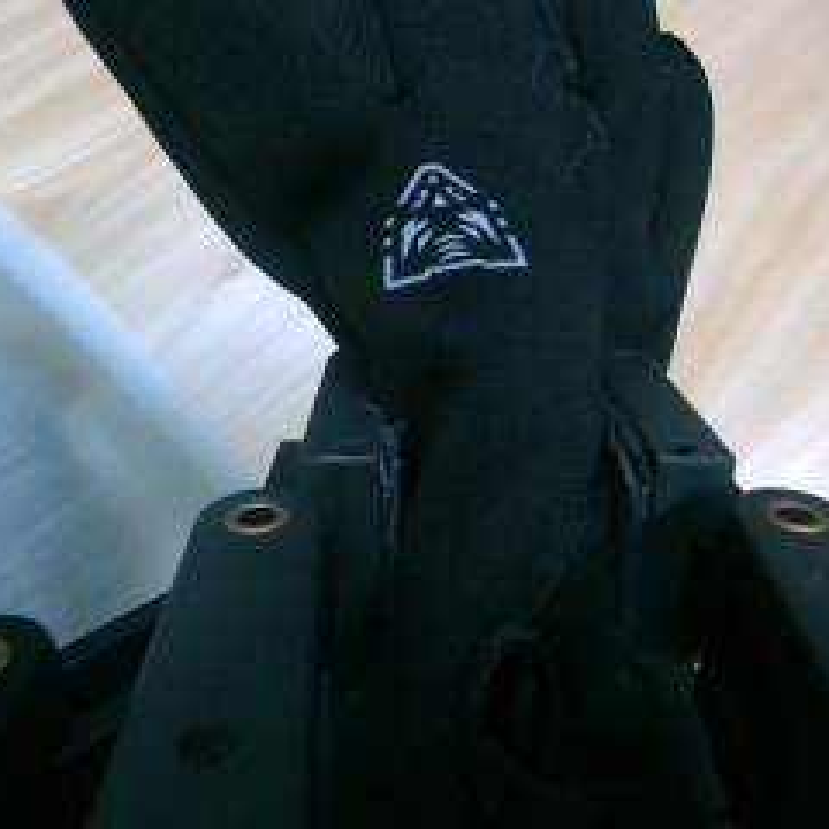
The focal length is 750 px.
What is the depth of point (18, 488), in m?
0.237
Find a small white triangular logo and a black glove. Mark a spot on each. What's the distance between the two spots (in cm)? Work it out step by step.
Small white triangular logo: pixel (454, 233), depth ~ 9.5 cm
Black glove: pixel (481, 347), depth ~ 9.1 cm
Gap in the image plane ~ 1.5 cm
Depth gap = 9.5 - 9.1 = 0.4 cm
Straight-line distance = sqrt(gap in the image plane**2 + depth gap**2) = sqrt(1.5**2 + 0.4**2) = 1.6 cm
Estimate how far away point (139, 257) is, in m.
0.271
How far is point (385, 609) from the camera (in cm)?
8.5
